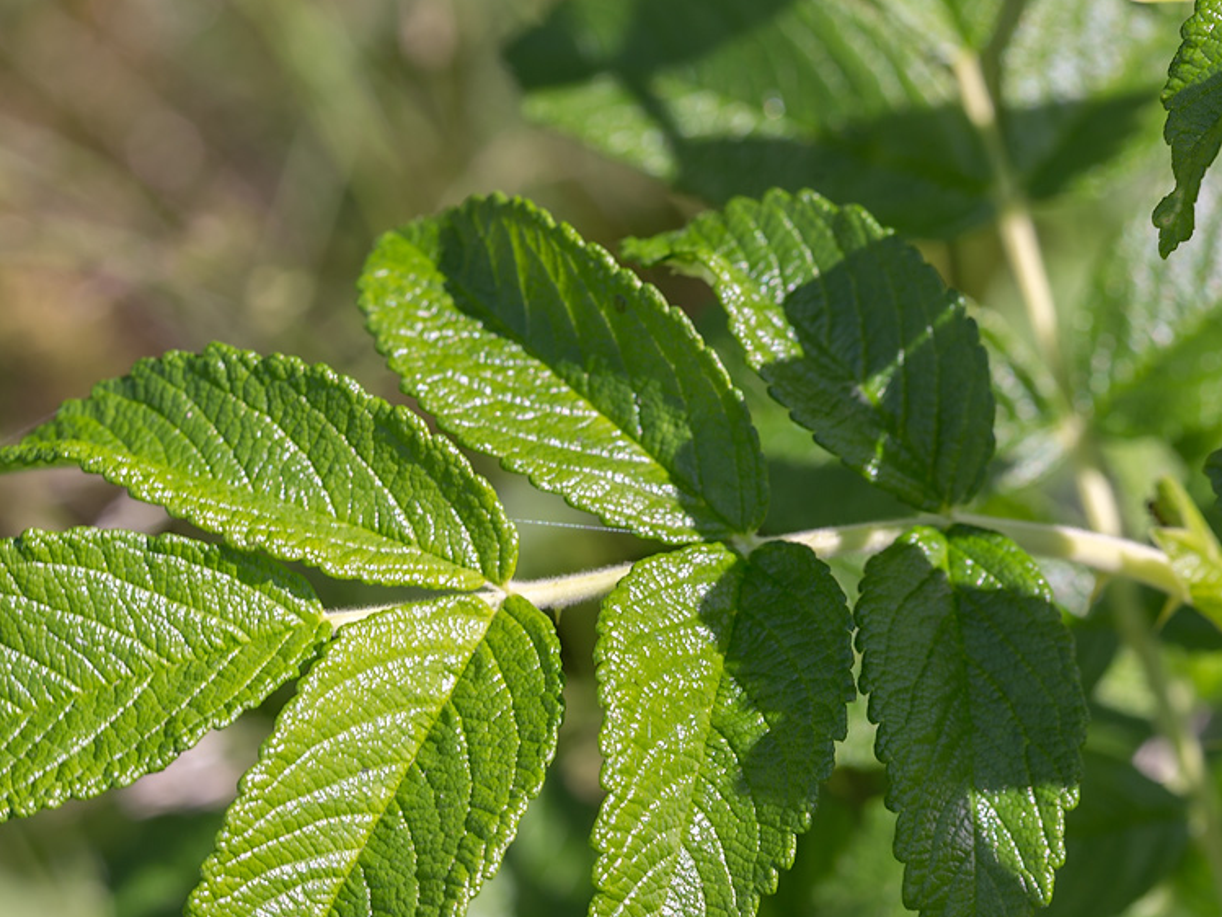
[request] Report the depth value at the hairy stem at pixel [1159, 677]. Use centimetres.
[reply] about 19.3 centimetres
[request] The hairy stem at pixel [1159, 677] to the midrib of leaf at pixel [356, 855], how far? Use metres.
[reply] about 0.079 metres
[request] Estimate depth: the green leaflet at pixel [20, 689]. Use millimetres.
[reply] about 150 millimetres
